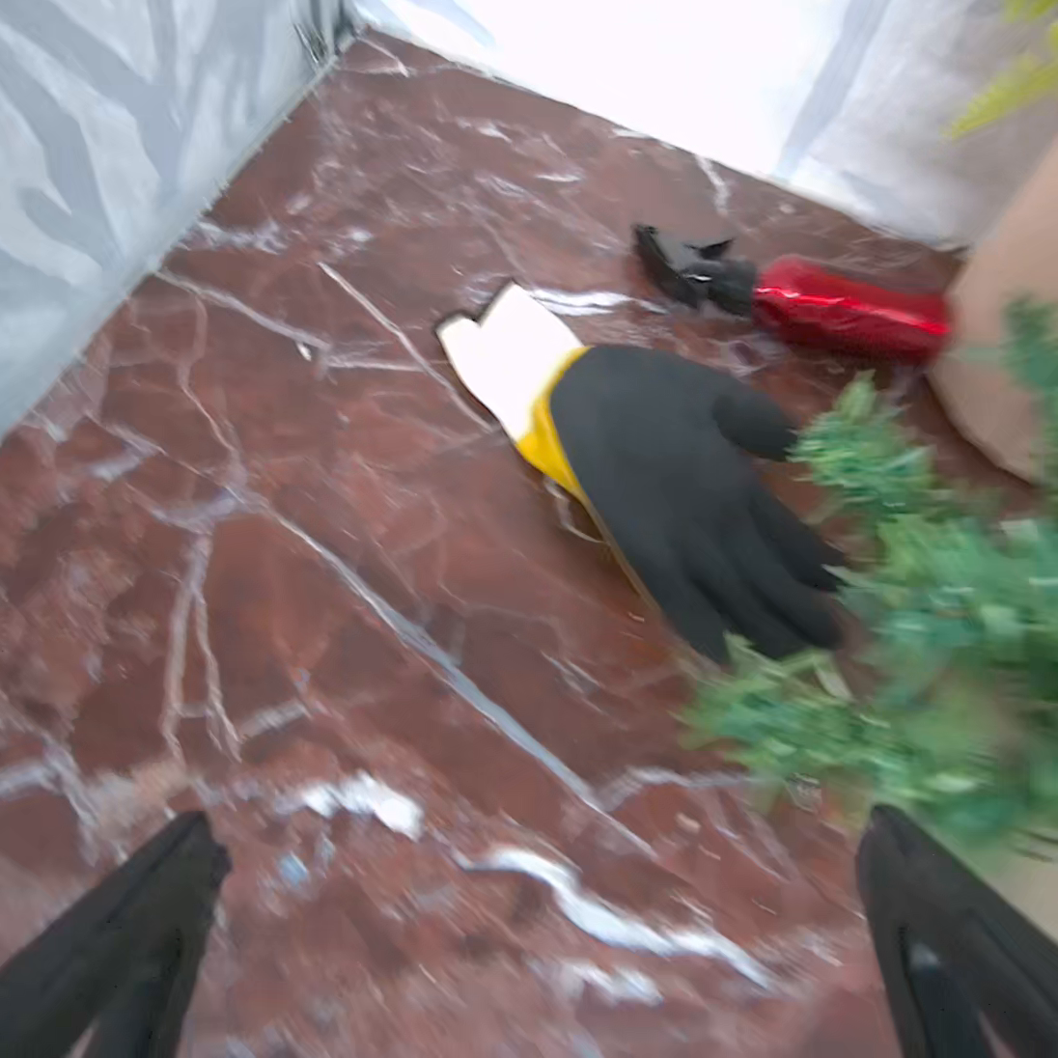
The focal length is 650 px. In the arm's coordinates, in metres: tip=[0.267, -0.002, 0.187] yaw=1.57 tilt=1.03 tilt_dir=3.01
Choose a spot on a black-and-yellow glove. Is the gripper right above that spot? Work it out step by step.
Black-and-yellow glove: pixel (671, 491)
Spot straight below the gripper: (432, 876)
Error right in the picture ≈ 0.099 m
Error up in the picture ≈ 0.148 m
Picture right, in the arm's axes = (cos(yaw), sin(yaw)) = (cos(1.57), sin(1.57)) = (0.001, 1.000)
Picture up, in the arm's axes = (-sin(yaw), cos(yaw)) = (-1.000, 0.001)
Move = error right × picture right + error up × picture up = 0.099 × (0.001, 1.000) + 0.148 × (-1.000, 0.001) = (-0.148, 0.099) m
New position = tip + move = (0.267, -0.002) + (-0.148, 0.099) = (0.119, 0.097) m
Distance to move = √((-0.148)² + 0.099²) = 0.178 m
Lined up (within 0.02 m)? 0.178 ≥ 0.02, so no
